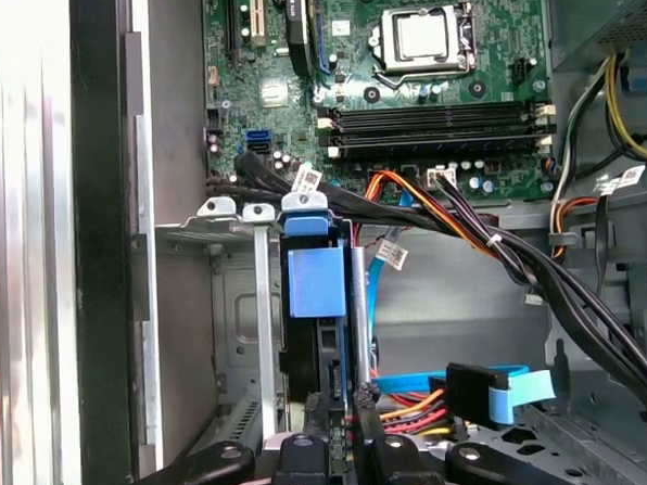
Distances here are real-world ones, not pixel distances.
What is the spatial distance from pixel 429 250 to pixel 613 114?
0.15 metres

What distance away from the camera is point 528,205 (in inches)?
12.21

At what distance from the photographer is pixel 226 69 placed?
0.31 meters

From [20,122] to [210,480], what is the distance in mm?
356

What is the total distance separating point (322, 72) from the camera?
30.2 centimetres

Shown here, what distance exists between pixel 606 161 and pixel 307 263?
26.0 cm

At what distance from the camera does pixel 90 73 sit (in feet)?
0.50

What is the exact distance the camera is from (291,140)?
1.008 feet

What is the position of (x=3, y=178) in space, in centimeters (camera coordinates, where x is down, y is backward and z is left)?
(-5.1, -33.2, 25.4)

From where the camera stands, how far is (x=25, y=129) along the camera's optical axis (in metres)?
0.33

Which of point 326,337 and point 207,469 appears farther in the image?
point 326,337

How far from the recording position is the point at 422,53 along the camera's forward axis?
0.997ft

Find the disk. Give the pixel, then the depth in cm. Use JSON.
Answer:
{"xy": [315, 284], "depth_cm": 16.4}

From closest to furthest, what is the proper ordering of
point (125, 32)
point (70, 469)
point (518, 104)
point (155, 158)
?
point (125, 32), point (155, 158), point (518, 104), point (70, 469)

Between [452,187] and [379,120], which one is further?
[379,120]

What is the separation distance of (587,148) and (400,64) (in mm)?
148

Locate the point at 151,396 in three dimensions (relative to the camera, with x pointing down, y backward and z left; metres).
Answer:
(0.056, -0.153, 0.062)

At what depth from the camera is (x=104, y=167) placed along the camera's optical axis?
15.0cm

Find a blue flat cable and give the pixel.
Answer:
(413, 381)
